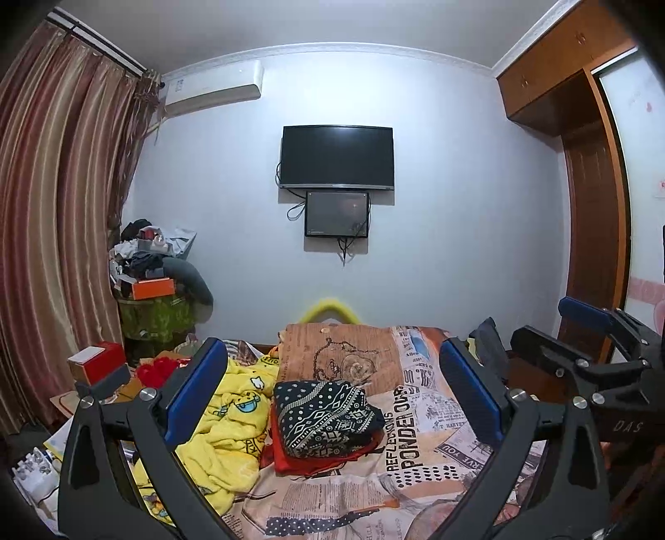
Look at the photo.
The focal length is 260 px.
**The spot at (246, 161) — depth? [m]**
approximately 1.60 m

**Estimate the camera's range to the spot at (352, 317). [m]**
approximately 1.69 m

**Need depth of the orange box at (152, 286) from the camera. [m]
If something is missing from the image, reply None.**
approximately 1.21 m

**hey which is further back, the spot at (341, 49) or the folded dark patterned garment
If something is missing from the image, reply None.**
the spot at (341, 49)

**Locate a TV and estimate the distance from the camera (m). If something is missing from the image, reply None.**
(337, 155), 1.52 m

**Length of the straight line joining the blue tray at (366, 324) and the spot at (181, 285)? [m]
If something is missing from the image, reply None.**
None

